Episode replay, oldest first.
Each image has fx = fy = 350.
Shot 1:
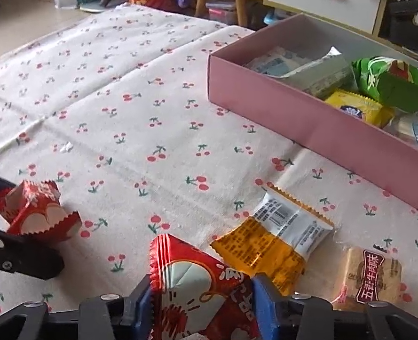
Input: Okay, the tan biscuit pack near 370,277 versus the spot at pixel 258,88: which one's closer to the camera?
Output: the tan biscuit pack near 370,277
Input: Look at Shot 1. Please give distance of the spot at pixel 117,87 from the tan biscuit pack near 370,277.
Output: approx. 0.272 m
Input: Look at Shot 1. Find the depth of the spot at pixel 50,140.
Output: approx. 0.264 m
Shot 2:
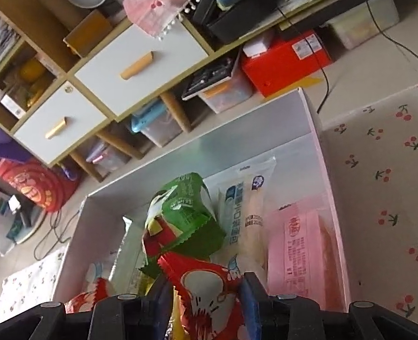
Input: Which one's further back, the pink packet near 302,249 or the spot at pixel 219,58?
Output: the spot at pixel 219,58
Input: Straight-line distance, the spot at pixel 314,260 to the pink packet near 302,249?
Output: approx. 0.011 m
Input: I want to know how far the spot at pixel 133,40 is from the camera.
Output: approx. 0.885 m
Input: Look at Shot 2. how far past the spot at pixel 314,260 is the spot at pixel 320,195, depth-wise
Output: approx. 0.044 m
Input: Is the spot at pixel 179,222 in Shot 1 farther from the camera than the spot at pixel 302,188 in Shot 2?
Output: no
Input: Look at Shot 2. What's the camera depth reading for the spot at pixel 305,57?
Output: approx. 0.879 m
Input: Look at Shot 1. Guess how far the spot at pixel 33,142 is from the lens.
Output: approx. 0.262 m
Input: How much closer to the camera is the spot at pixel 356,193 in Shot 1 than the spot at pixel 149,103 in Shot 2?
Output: 0.853 m
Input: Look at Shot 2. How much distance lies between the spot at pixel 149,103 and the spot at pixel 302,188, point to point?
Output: approx. 0.910 m
